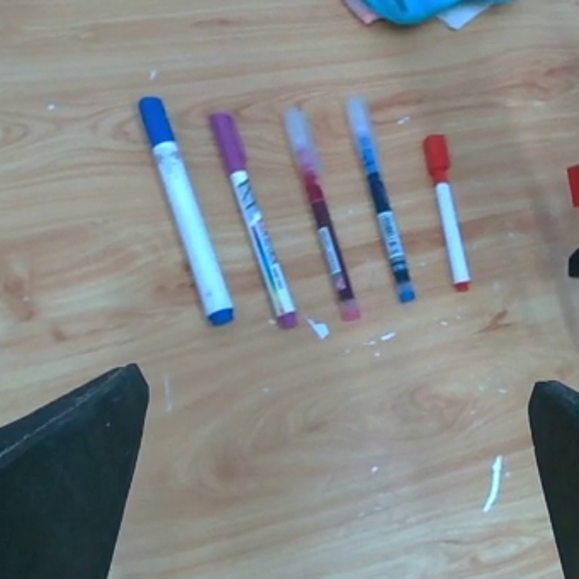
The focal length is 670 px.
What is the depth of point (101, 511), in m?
0.12
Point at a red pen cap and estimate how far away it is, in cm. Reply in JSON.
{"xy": [435, 146], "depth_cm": 43.4}
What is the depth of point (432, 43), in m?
0.47
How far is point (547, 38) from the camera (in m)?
0.50
